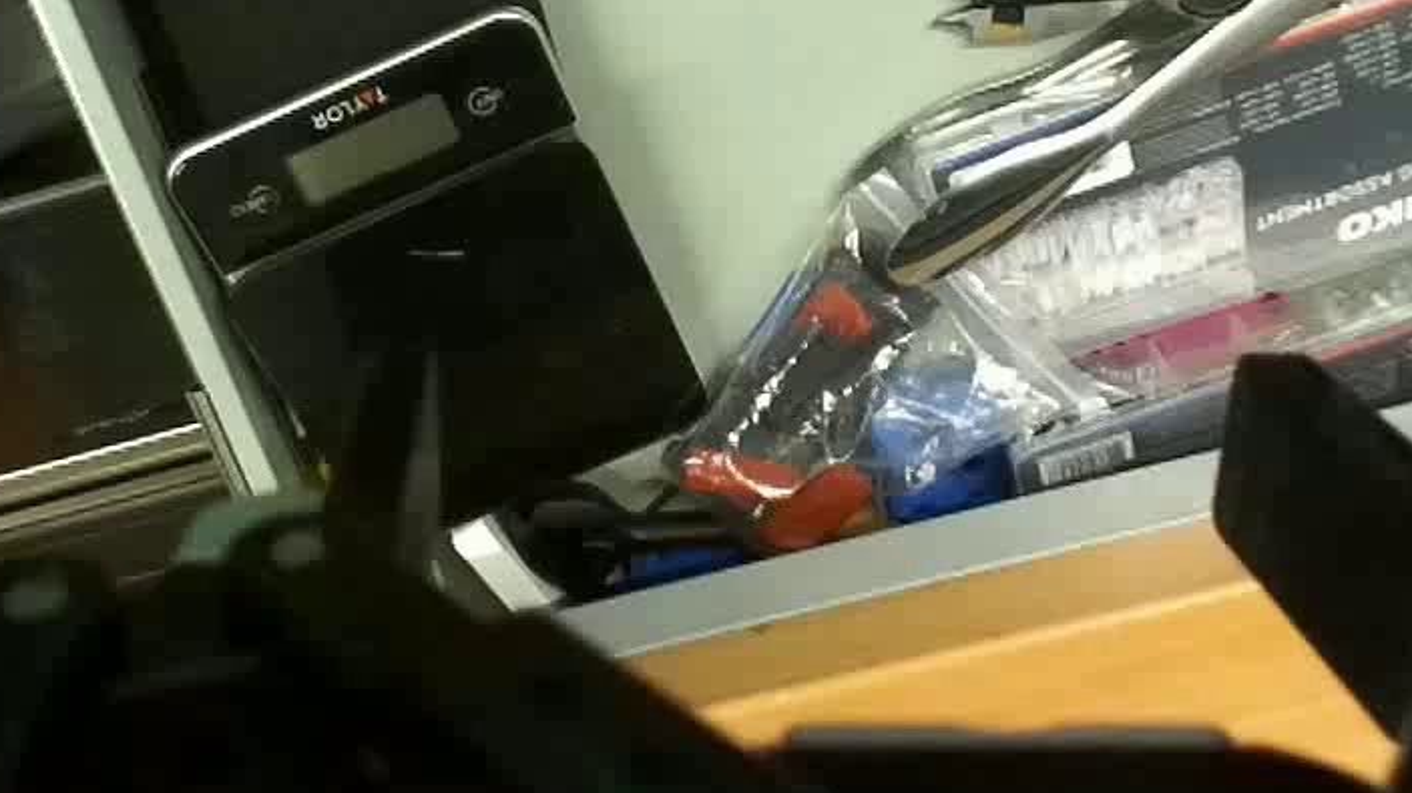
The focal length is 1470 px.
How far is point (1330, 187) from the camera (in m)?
0.56
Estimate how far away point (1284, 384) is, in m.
0.15
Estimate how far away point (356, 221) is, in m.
0.54
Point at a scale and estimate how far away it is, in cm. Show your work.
Pixel: (402, 213)
Opposite edges: (260, 364), (618, 205)
Size in pixels = sqrt((618 - 260)**2 + (364 - 205)**2) = 392 px
Physical size ~ 15.0 cm
Distance = focal length * physical size / size in pixels = 1470 * 15.0 / 392 = 56.2 cm
